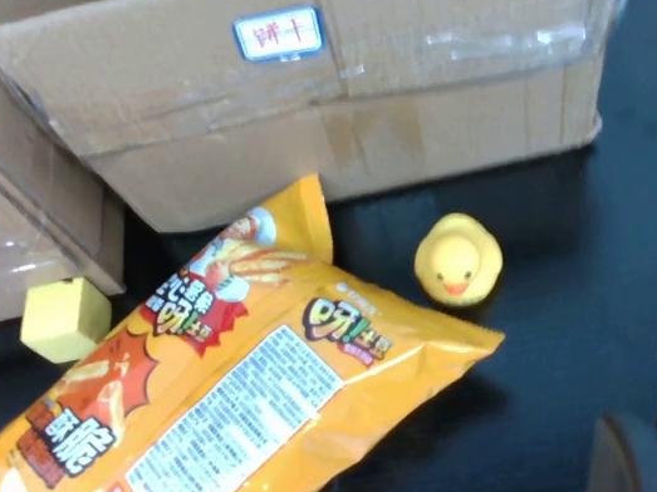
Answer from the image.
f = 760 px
estimated depth of pixel (628, 116) - 18 inches
straight-line distance pixel (628, 116) to pixel (1, 212) - 14 inches
point-to-point distance pixel (513, 142)–pixel (323, 171) - 4 inches
distance from camera to pixel (189, 16) - 13 inches
